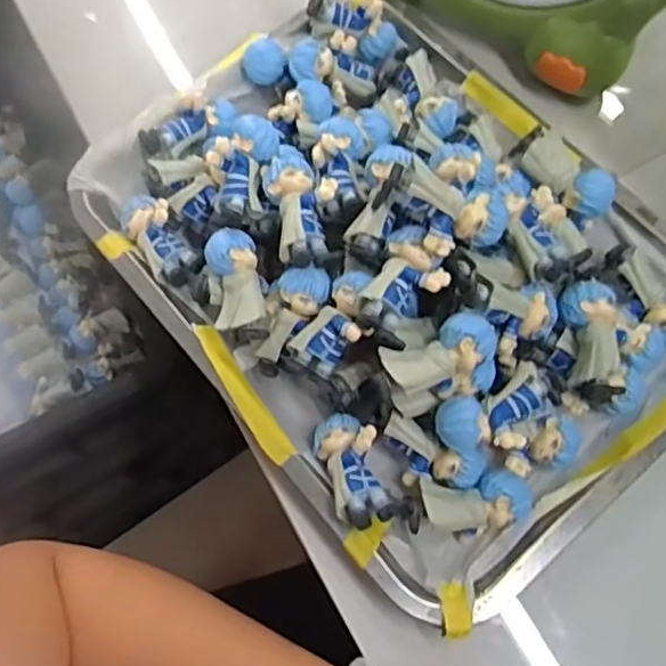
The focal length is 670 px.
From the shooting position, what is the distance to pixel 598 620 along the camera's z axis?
22.96 inches

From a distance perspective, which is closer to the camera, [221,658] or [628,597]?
[221,658]

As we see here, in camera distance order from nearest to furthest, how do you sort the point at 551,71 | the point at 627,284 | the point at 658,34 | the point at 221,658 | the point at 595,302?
the point at 221,658, the point at 595,302, the point at 627,284, the point at 551,71, the point at 658,34

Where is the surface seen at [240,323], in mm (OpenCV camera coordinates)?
(-49, -5, 351)

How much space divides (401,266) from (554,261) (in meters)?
0.079

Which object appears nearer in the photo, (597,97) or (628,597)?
(597,97)

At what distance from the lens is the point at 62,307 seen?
2.071 ft

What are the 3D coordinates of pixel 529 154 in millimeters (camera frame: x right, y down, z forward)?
(111, -101, 390)

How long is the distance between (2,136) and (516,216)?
1.922ft

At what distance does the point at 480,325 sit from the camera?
321 mm

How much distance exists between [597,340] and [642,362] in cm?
4.2

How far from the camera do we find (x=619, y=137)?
0.454 meters

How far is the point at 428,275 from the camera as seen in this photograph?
0.330 meters

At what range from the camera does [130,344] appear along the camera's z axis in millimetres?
633

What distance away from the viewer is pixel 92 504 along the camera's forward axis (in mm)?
736

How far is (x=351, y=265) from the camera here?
36.0 centimetres

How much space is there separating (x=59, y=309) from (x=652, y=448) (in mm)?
513

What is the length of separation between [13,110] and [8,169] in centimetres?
9.0

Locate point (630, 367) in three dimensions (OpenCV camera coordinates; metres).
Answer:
(0.158, 0.019, 0.371)

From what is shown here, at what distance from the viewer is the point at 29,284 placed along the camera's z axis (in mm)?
649

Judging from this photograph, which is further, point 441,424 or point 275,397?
point 275,397

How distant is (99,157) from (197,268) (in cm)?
9.8

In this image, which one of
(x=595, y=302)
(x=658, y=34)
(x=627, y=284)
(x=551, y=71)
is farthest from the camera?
(x=658, y=34)
